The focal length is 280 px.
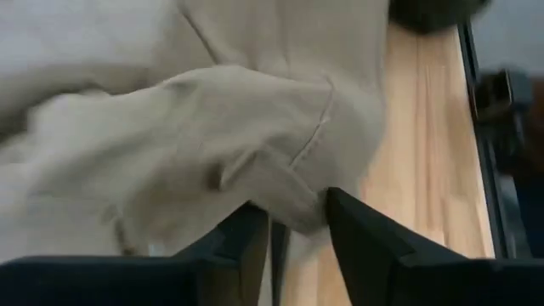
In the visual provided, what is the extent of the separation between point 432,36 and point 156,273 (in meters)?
0.46

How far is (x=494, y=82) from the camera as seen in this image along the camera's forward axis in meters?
0.32

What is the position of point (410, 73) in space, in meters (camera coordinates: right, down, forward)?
(0.178, -0.109, 0.358)

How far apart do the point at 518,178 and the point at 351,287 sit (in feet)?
1.20

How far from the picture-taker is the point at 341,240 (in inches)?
3.49

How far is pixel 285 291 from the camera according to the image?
0.834 ft

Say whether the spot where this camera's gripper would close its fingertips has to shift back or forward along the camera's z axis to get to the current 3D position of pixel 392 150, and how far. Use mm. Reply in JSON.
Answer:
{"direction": "forward", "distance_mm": 210}

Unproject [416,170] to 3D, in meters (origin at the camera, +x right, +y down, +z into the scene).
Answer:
(0.164, 0.016, 0.315)

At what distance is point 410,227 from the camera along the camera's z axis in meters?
0.29

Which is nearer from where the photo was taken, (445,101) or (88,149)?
(88,149)

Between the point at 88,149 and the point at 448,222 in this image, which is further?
the point at 448,222

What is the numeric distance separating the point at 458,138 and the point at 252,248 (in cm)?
35.3

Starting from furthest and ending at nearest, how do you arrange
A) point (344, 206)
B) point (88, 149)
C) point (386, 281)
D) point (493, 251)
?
point (493, 251) > point (88, 149) > point (344, 206) > point (386, 281)

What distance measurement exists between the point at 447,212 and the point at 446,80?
0.18m

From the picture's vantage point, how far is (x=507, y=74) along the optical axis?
0.31 meters

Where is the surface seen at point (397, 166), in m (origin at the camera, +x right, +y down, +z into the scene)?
(0.141, 0.011, 0.314)

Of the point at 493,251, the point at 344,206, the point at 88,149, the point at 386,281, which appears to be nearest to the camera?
the point at 386,281

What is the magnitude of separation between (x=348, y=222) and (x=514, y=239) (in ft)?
1.10

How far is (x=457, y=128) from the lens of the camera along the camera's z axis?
1.115ft

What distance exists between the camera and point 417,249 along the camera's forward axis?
6.1 cm

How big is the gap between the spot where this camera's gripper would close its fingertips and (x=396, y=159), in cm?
24.6

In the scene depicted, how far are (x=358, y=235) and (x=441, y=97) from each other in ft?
1.15

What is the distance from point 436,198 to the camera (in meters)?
0.31

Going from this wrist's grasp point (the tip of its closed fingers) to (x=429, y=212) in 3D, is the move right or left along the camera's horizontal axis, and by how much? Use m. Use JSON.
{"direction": "right", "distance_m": 0.161}

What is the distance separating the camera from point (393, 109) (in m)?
0.34

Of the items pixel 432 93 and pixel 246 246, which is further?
pixel 432 93

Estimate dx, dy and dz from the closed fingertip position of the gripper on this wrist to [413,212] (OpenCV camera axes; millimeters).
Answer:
(141, 41, 189)
